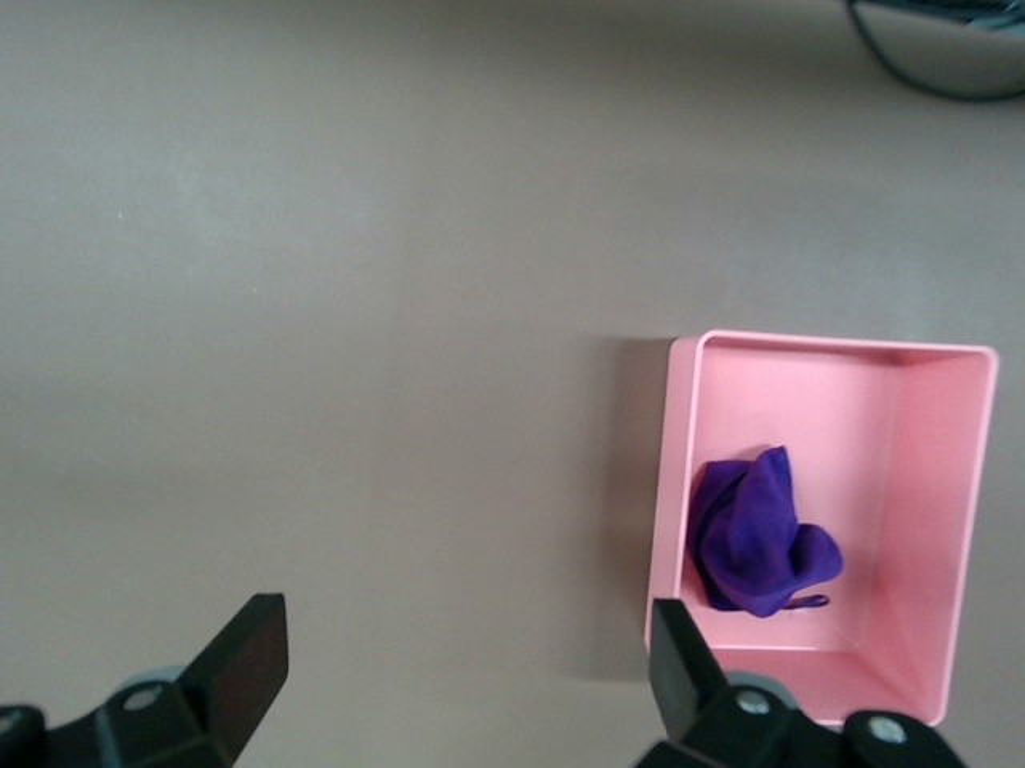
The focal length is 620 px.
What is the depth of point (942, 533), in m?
0.52
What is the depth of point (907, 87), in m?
0.55
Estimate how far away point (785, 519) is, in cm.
51.4
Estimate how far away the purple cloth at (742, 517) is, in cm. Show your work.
Physical size: about 13.4 cm
Opposite edges: (712, 462), (788, 600)
Size in pixels = sqrt((788 - 712)^2 + (600 - 462)^2) = 158 px
Distance from the camera = focal length * physical size / size in pixels = 620 * 13.4 / 158 = 52.6 cm
